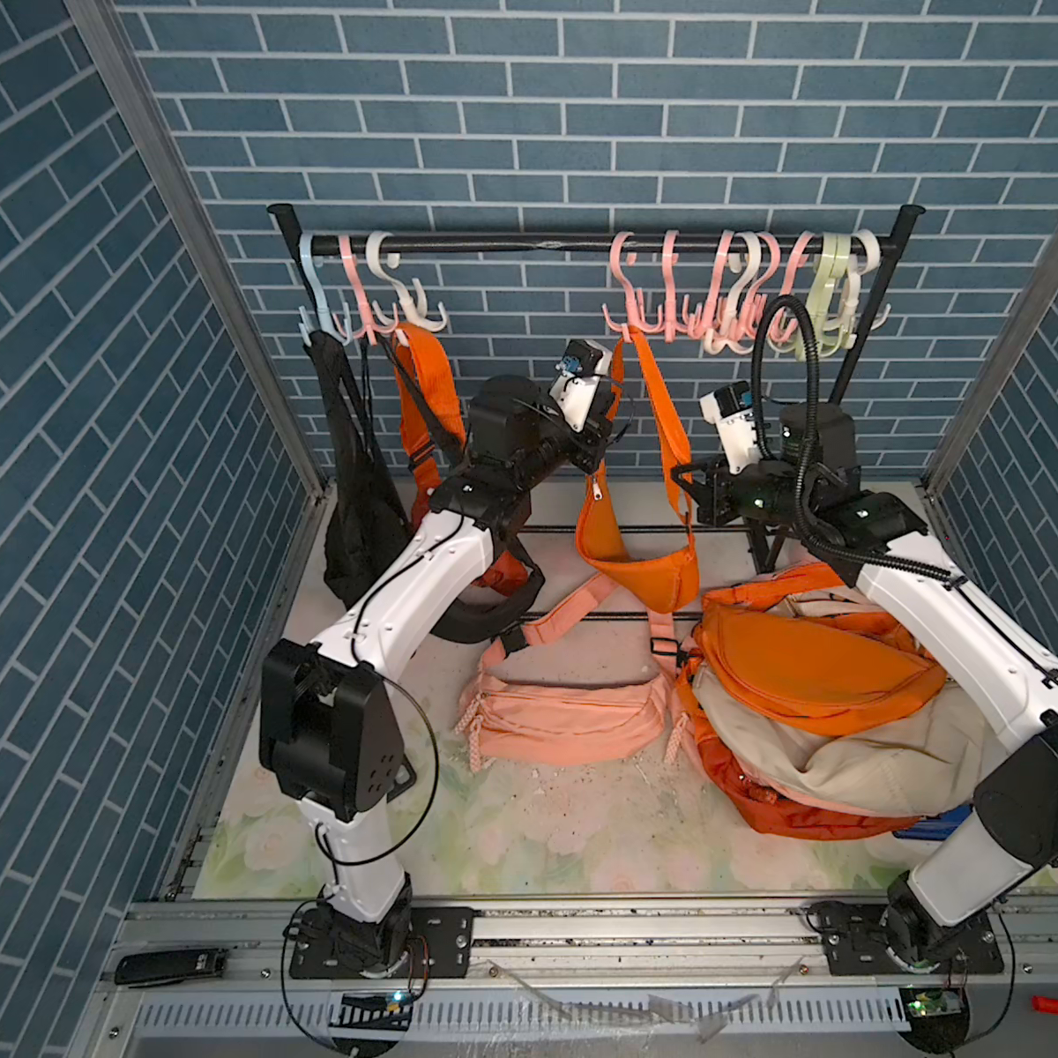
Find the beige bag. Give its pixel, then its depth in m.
(927, 762), 0.689 m
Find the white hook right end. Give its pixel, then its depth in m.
(865, 249), 0.655 m
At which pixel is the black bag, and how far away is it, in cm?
(372, 511), 87.5 cm
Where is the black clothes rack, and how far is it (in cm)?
(298, 242), 63.8 cm
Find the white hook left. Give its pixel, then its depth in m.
(407, 310), 0.728 m
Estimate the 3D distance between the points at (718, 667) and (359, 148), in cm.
80.7
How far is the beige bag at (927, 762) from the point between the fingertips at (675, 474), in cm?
41.7
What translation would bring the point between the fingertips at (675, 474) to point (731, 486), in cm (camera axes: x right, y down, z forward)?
5.0, 2.1, -8.7
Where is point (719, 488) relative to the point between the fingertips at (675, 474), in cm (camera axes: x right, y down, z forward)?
3.5, 2.4, -9.8
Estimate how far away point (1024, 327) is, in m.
0.990
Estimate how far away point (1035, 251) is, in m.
0.936
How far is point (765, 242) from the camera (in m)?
0.654
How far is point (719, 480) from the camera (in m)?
0.681
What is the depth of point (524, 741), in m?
0.866
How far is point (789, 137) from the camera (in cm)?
81.3
